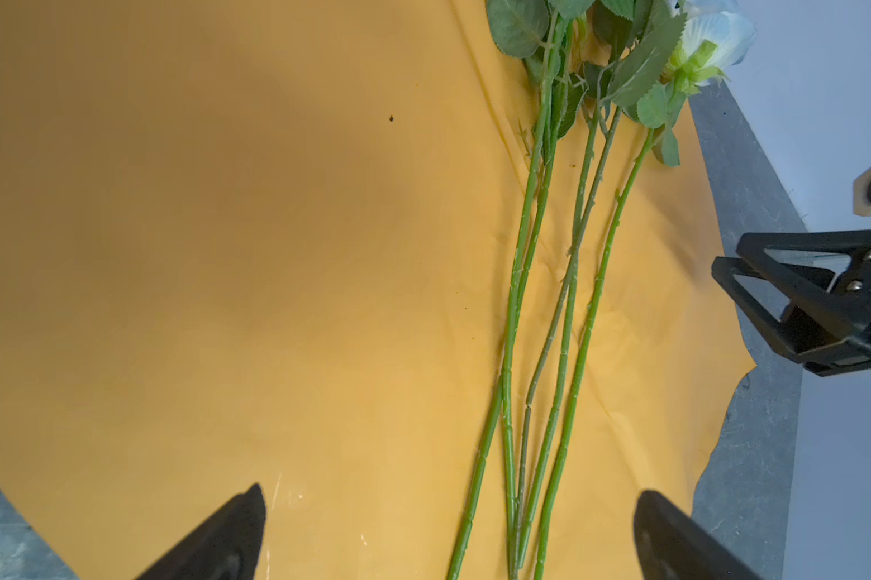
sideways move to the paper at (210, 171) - left: 9.7 cm
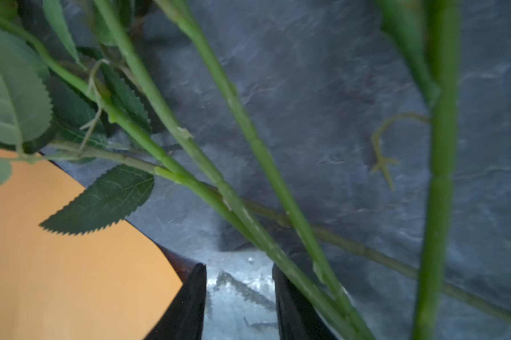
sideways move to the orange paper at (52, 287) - left: 15.0 cm
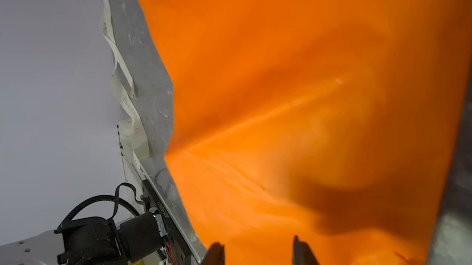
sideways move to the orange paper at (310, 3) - right: 1.7 cm
